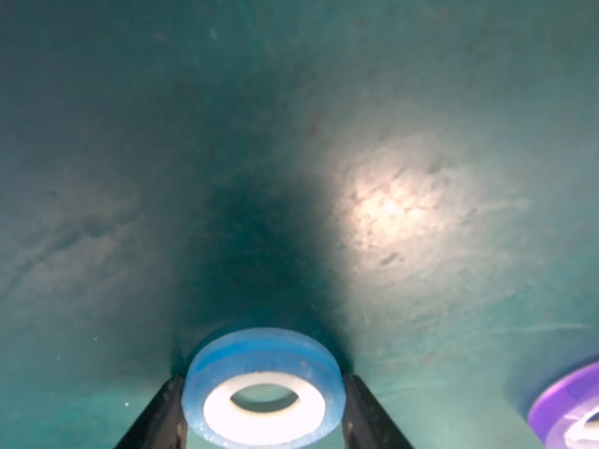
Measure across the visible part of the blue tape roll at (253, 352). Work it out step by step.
Real size ≈ 5.0 cm
Edges: (184, 388), (344, 388)
Size in the image = 344 − 184 = 160 px
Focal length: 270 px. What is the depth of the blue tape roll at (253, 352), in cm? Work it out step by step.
Distance from the camera = focal length × real size / size in the image = 270 × 5.0 / 160 = 8.4 cm
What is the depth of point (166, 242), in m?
0.07
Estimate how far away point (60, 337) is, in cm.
8.2
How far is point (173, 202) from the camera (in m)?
0.06
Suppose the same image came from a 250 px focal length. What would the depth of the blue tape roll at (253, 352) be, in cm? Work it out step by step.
Distance from the camera = focal length × real size / size in the image = 250 × 5.0 / 160 = 7.8 cm
